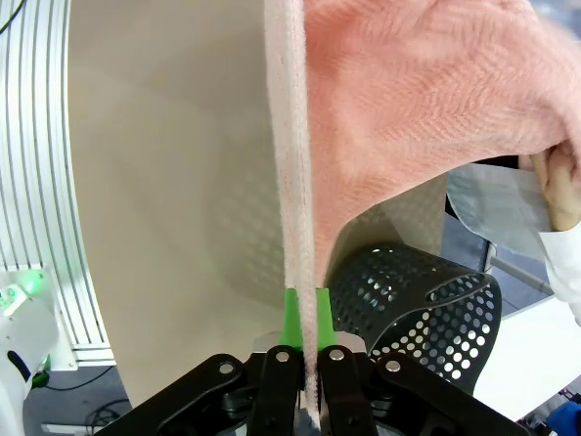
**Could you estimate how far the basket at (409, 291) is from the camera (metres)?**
0.394

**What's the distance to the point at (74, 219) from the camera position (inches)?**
21.8

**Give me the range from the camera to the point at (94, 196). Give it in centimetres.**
43.6

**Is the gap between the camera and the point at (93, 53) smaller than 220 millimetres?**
Nope

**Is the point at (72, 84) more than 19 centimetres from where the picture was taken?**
Yep

